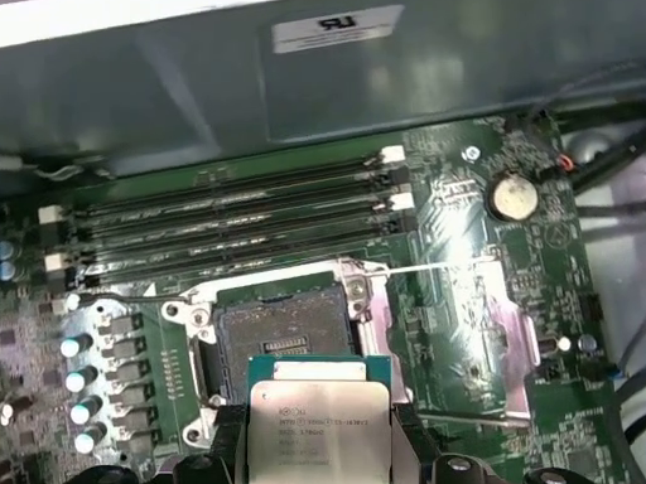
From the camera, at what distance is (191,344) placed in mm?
214

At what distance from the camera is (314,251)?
0.225 metres

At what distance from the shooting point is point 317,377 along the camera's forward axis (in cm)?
15.7

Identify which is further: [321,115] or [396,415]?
[321,115]

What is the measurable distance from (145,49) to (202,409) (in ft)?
0.516

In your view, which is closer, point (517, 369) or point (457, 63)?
point (457, 63)

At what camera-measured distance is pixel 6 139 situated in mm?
152

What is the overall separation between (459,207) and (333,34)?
131 mm

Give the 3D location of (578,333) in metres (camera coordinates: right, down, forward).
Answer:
(0.116, 0.042, 0.236)

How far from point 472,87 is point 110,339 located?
0.184 metres

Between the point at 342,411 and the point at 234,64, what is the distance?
10.4 centimetres

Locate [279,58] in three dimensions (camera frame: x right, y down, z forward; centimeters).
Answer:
(-1.2, -4.8, 13.0)

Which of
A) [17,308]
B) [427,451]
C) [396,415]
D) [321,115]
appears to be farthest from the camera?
[17,308]

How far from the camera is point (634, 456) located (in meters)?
0.228

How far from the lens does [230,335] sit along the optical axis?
0.219 metres

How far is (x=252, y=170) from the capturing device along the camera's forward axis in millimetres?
225

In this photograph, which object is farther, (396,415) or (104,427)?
(104,427)

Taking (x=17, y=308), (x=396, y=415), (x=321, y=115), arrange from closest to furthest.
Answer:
(x=396, y=415) < (x=321, y=115) < (x=17, y=308)

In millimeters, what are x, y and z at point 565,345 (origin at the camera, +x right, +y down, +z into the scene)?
(104, 45, 223)

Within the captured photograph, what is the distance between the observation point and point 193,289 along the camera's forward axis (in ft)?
0.722

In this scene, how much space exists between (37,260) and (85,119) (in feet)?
0.324

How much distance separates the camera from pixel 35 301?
21.5 cm

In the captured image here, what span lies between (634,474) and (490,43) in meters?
0.197
